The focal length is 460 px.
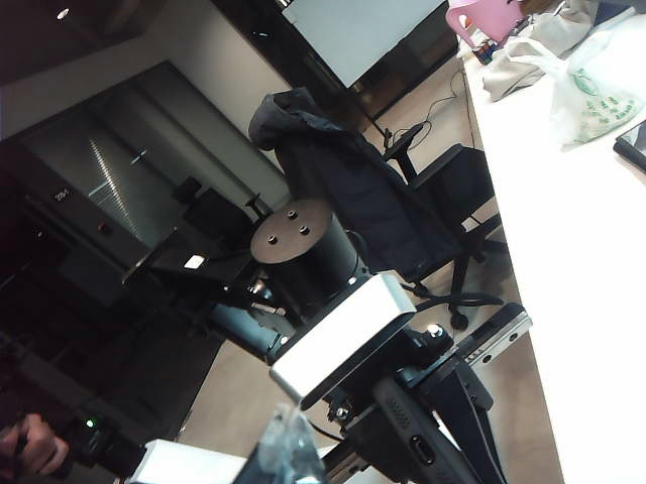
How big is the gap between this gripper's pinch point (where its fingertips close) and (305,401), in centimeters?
11.0

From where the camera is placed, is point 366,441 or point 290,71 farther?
point 290,71

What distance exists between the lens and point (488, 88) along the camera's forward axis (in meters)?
1.245

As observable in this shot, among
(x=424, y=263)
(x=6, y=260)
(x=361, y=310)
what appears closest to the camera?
(x=361, y=310)

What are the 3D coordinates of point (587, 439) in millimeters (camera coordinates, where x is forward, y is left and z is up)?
(446, -251, -193)

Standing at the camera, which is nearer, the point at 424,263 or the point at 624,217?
the point at 624,217

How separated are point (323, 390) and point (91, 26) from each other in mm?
5484

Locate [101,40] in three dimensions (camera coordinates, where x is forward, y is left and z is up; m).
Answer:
(4.719, 2.328, 2.047)

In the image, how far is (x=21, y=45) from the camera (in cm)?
393.6

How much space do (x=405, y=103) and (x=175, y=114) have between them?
256.6cm

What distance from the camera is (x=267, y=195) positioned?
5.526 m

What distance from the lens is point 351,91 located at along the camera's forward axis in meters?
4.906

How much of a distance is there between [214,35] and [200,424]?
402.4cm

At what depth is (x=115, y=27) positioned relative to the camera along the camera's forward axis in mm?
4785

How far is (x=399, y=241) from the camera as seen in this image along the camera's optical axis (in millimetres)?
1627

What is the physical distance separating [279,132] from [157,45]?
14.718ft

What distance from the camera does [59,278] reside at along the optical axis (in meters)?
3.807

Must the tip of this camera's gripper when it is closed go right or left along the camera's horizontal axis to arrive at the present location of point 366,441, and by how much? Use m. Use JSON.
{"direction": "right", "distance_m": 0.028}

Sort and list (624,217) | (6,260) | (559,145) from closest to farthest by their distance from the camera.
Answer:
(624,217)
(559,145)
(6,260)

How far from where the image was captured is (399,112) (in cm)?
492.9

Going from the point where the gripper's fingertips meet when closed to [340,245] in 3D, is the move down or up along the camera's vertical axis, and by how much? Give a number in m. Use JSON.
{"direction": "up", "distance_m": 0.034}

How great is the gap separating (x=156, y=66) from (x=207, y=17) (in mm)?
817

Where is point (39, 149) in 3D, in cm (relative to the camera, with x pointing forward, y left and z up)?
(394.7, 247.5, 77.8)

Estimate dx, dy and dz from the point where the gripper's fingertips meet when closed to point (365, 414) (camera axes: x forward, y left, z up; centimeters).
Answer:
(14.5, -2.8, -5.4)

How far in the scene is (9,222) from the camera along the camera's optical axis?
144.40 inches

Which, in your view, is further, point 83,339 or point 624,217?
point 83,339

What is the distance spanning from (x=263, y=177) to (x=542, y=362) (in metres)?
5.258
